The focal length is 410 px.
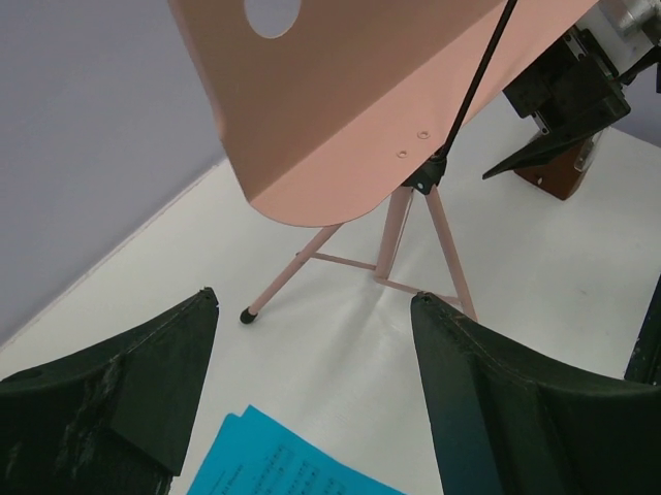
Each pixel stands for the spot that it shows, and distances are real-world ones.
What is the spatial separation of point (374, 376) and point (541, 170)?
453 mm

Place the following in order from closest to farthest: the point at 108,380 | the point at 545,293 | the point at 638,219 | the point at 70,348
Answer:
1. the point at 108,380
2. the point at 70,348
3. the point at 545,293
4. the point at 638,219

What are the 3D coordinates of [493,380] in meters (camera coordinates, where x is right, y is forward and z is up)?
(0.031, 0.078, -0.025)

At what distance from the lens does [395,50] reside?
6.16 inches

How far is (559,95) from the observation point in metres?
0.374

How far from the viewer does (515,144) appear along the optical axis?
2.494ft

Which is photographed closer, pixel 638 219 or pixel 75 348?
pixel 75 348

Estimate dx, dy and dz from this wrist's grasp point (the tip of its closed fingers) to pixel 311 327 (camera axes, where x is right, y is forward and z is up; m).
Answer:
(-0.024, 0.423, -0.087)

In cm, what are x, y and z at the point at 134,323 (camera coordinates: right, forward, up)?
(-28.3, 57.2, -10.1)

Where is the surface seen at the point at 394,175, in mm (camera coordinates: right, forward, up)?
(23, 153, 29)

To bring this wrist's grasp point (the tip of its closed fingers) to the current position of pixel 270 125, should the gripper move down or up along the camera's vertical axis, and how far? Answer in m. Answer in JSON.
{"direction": "up", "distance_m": 0.061}

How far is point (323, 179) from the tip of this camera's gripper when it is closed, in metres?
0.046

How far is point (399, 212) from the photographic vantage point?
0.429 meters

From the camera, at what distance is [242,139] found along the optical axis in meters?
0.134

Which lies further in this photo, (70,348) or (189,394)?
(70,348)

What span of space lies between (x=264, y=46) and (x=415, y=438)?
49.6cm

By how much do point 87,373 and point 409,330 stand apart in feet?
1.725

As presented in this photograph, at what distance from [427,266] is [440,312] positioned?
518 millimetres

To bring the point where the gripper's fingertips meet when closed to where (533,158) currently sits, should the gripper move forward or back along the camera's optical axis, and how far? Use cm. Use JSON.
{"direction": "forward", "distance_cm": 25.2}

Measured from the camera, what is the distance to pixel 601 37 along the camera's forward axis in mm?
332

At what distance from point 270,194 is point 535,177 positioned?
0.676m

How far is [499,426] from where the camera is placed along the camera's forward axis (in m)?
0.076

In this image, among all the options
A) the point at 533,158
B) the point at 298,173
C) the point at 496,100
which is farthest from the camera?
the point at 496,100

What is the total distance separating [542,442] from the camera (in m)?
0.060

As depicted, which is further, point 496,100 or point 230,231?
point 496,100

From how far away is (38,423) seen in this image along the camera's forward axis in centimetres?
5.8

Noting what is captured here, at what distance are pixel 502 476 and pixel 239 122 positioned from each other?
117 mm
